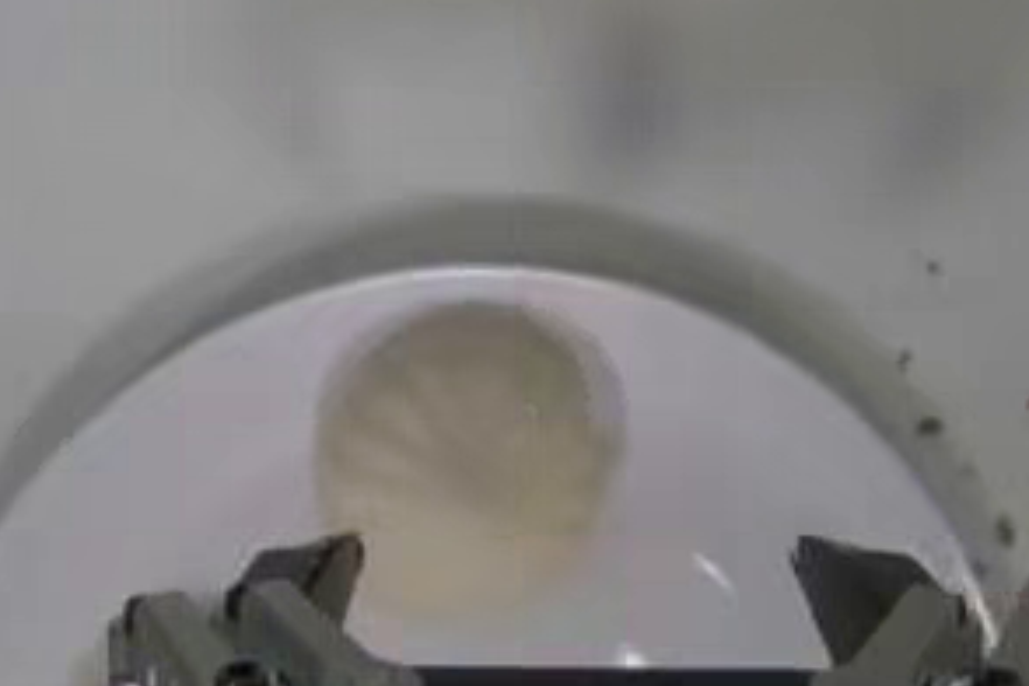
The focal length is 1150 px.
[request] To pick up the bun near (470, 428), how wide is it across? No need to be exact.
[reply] Just about 9 centimeters.
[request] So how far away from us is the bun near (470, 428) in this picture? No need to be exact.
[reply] Around 33 centimeters.
